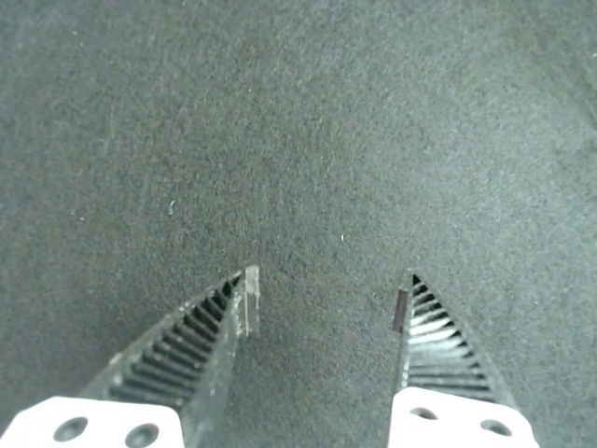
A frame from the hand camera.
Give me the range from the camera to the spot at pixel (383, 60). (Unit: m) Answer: Depth: 0.172 m.
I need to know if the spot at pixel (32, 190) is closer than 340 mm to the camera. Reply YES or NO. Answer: YES.
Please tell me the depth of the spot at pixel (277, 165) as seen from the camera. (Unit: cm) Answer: Close to 16.0 cm.
